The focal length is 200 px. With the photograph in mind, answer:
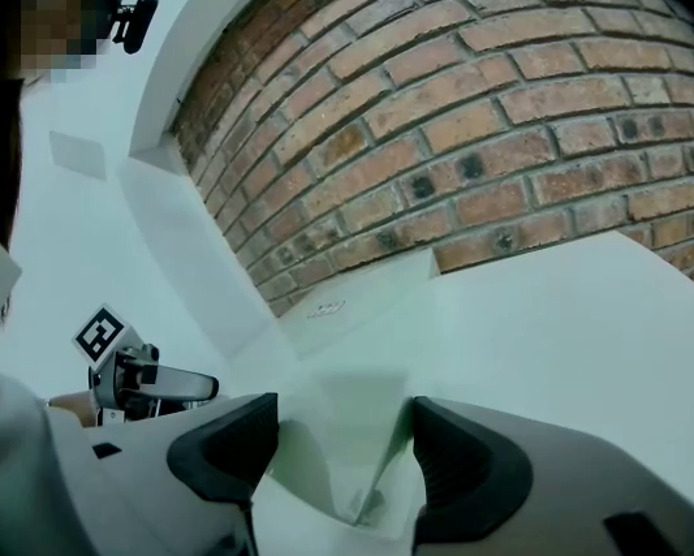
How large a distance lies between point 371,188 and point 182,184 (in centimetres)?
54.6

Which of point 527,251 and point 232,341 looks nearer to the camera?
point 527,251

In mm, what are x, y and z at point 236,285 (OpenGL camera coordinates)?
(-312, -18, -517)

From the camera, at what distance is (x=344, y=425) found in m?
0.09

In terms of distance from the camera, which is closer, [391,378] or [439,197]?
[391,378]

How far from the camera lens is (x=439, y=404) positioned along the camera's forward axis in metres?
0.08

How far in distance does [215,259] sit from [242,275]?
0.290 ft

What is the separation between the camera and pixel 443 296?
10.97 inches

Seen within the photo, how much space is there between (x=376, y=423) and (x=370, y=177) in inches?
12.52

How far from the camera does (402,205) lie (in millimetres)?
298

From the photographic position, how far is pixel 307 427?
3.54 inches

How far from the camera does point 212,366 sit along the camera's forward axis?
1.355 ft

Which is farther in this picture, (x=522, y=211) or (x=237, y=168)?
(x=237, y=168)

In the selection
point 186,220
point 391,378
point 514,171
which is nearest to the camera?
point 391,378

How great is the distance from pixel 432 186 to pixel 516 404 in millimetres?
283

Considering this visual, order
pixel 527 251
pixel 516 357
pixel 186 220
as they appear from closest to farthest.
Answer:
pixel 516 357
pixel 527 251
pixel 186 220

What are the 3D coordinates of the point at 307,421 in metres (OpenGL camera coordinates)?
(-0.022, -0.080, -0.093)

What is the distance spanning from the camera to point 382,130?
26.0 cm

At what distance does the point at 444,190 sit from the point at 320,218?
0.22 meters

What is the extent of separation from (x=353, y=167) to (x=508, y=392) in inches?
13.84

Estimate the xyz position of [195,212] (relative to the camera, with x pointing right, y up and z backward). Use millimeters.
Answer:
(-422, 191, -471)

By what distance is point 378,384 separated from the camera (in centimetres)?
10.0

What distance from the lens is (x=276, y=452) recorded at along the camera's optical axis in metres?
0.08
